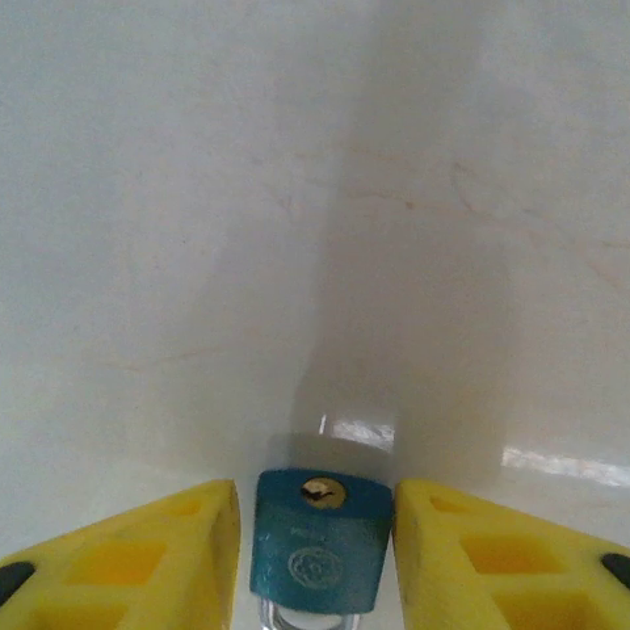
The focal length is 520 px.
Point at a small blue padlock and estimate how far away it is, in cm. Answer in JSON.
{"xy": [320, 538], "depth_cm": 8.5}
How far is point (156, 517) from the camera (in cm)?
7.6
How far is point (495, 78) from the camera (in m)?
0.069
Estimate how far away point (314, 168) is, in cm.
7.6
